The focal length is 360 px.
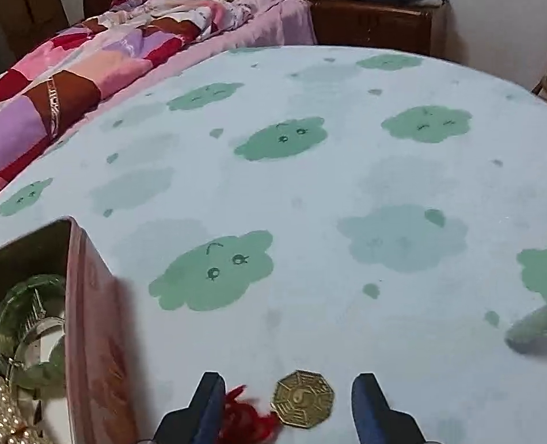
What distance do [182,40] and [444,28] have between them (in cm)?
116.5

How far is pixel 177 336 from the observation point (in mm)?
148

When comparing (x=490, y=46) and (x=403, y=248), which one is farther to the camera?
(x=490, y=46)

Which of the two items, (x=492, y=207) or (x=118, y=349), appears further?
(x=492, y=207)

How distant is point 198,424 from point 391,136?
0.21m

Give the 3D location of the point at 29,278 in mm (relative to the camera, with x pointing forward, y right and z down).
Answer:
(163, -137, 24)

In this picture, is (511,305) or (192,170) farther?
(192,170)

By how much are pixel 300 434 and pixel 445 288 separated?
0.291 ft

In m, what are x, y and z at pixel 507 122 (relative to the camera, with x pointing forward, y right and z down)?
(0.226, 0.178, -0.087)

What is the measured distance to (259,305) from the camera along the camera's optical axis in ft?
0.50

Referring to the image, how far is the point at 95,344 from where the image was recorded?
12.3 cm

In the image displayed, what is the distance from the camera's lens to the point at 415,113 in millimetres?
246

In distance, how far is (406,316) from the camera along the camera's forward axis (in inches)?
5.38

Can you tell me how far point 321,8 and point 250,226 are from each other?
1514mm

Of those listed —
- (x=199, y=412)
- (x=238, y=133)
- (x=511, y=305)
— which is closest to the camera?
(x=199, y=412)

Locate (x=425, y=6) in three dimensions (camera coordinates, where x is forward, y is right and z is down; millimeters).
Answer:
(1189, 605, -944)

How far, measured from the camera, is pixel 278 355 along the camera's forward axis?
5.26 inches

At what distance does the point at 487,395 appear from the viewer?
0.10 m

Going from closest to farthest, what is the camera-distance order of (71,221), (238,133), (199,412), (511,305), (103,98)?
(199,412)
(511,305)
(71,221)
(238,133)
(103,98)

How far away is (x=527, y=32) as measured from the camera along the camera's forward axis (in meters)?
1.18

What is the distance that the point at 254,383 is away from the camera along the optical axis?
0.13m

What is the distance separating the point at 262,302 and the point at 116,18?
1667 mm
